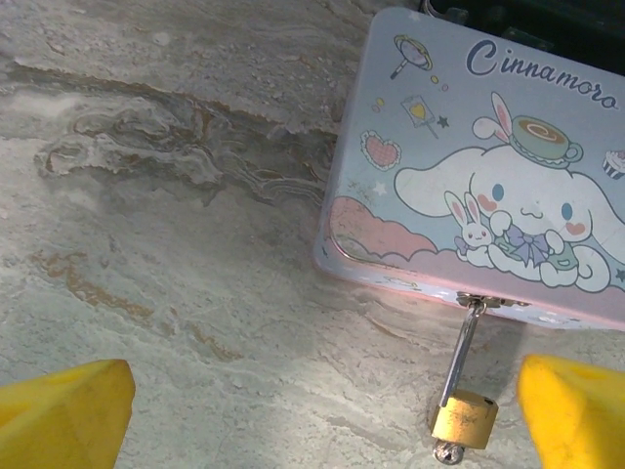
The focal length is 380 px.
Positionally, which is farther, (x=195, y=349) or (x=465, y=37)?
(x=195, y=349)

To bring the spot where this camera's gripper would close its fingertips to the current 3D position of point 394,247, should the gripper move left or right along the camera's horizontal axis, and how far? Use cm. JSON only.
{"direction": "right", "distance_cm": 3.0}

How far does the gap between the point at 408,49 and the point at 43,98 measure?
0.212m

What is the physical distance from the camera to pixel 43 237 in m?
0.209

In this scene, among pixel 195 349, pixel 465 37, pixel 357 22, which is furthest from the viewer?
pixel 357 22

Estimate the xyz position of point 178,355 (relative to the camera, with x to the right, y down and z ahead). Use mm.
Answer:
(-75, 65, 206)

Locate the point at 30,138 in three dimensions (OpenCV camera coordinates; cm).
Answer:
(-16.6, -5.6, 22.0)

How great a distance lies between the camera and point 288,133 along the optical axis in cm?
24.4

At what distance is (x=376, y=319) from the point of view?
0.226m

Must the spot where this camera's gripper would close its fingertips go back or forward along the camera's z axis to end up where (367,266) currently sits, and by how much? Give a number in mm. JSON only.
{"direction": "forward", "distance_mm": 66}

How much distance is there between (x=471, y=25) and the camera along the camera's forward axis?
230mm

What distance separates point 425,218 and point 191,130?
15.4cm

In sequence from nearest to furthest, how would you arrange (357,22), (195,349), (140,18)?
(195,349), (140,18), (357,22)

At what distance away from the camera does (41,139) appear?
22.0cm

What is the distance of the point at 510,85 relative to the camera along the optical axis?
0.606ft

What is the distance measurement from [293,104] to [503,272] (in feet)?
0.536

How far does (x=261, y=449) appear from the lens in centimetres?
20.2

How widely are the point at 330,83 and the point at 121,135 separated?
5.36 inches

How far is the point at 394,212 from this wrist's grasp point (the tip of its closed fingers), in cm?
8.8

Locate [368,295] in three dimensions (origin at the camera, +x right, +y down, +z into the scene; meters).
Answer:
(0.031, 0.036, 0.229)

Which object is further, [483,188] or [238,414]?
[238,414]

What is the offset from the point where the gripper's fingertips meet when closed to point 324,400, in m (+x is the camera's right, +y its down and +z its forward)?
(0.003, 0.056, 0.119)

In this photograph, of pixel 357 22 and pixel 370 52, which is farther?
pixel 357 22

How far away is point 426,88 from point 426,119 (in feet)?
0.052

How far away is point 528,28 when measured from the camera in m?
0.223

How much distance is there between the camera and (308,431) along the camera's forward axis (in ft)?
0.679
